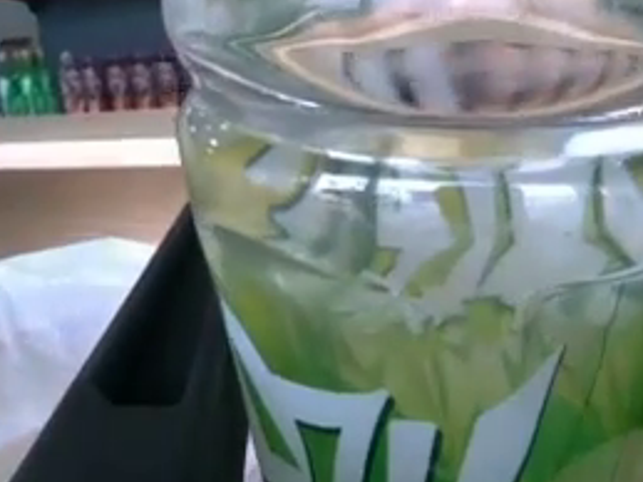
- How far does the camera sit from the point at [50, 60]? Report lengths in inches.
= 84.4
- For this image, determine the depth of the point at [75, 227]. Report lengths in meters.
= 0.716
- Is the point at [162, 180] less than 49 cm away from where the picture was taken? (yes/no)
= No
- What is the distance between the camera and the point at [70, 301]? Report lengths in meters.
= 0.443
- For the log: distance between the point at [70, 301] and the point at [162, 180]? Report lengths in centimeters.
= 22.4
